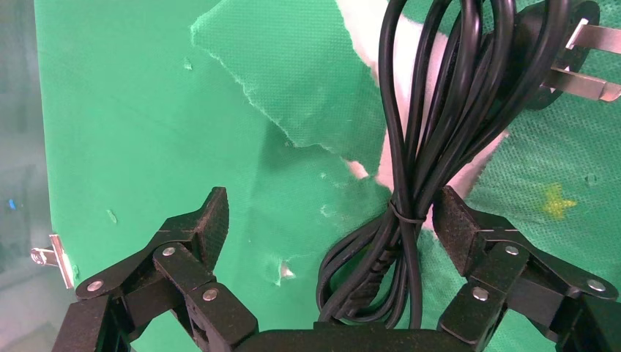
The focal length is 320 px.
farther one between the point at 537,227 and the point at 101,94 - The point at 101,94
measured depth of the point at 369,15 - 150 millimeters
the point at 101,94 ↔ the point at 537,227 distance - 318 millimeters
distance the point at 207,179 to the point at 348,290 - 131 millimeters
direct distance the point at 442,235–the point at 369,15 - 109 millimeters
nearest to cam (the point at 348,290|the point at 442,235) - The point at 442,235
